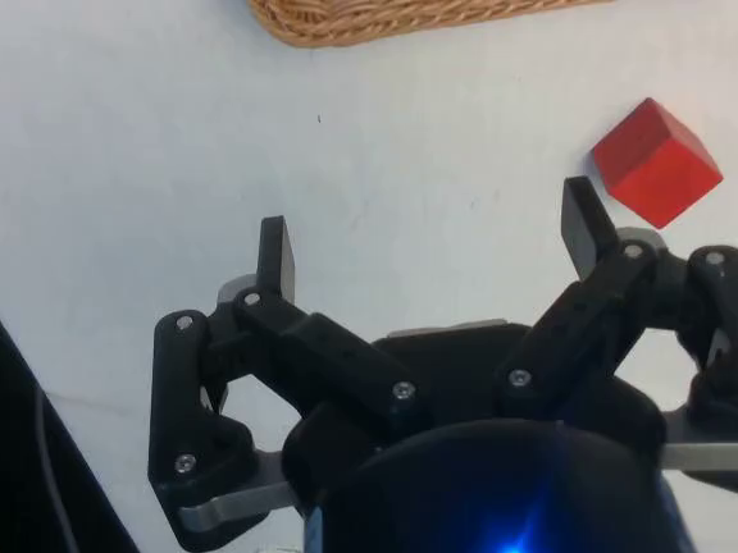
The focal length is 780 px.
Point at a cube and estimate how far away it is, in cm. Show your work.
Location: (657, 161)
Edge pixels: (616, 125), (690, 206)
Span in pixels = √((690 - 616)² + (206 - 125)²) = 110 px
Real span ≈ 6.8 cm
Depth = focal length × real span / span in pixels = 780 × 6.8 / 110 = 48.2 cm
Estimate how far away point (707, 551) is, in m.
0.849
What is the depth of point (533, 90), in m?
0.482
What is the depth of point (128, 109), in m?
0.498
